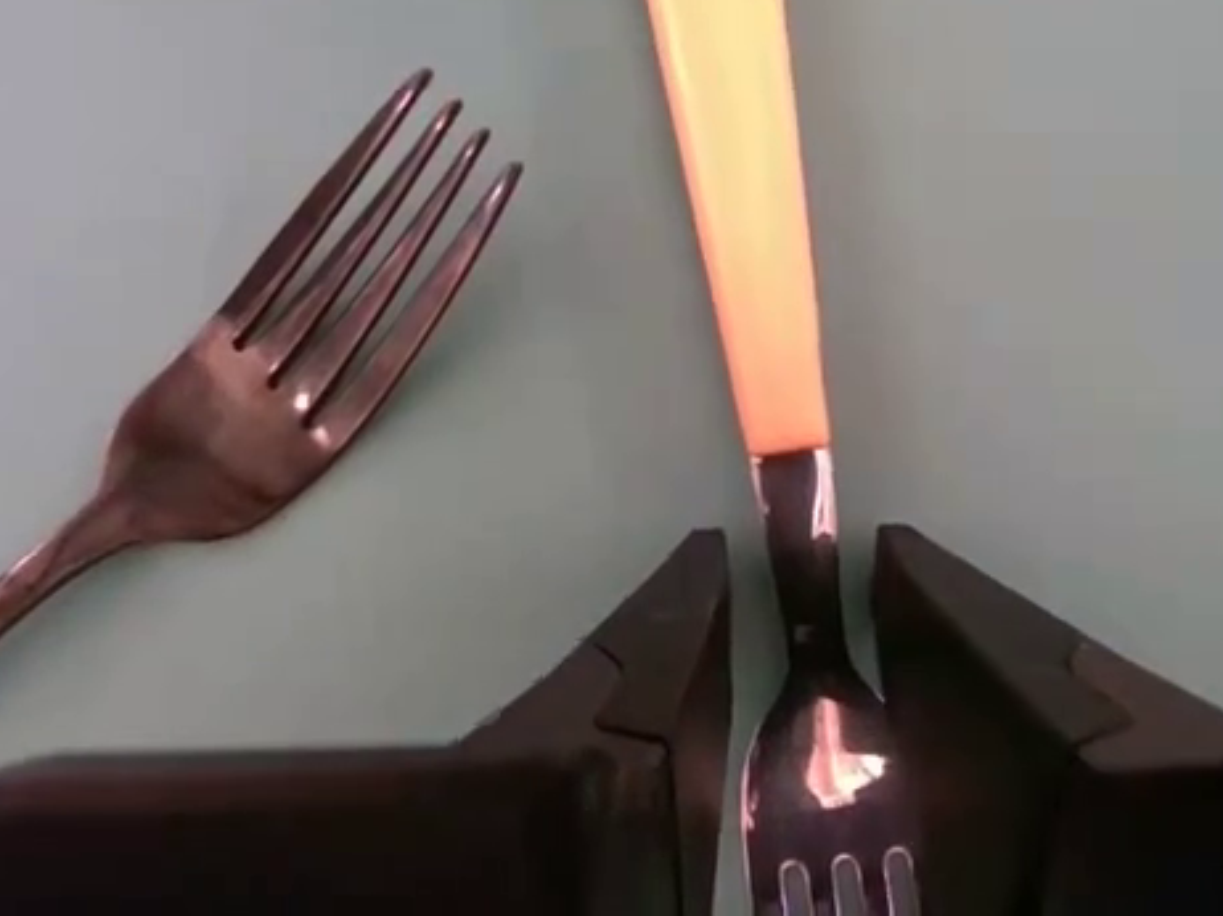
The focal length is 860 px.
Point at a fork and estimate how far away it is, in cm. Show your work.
Location: (268, 395)
Edges: (132, 400), (268, 518)
Apparent span = sqrt((268 - 132)^2 + (518 - 400)^2) = 180 px
Real span: about 2.4 cm
Depth = focal length * real span / apparent span = 860 * 2.4 / 180 = 11.5 cm
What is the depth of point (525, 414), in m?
0.113
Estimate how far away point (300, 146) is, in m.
0.118
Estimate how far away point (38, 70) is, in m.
0.120
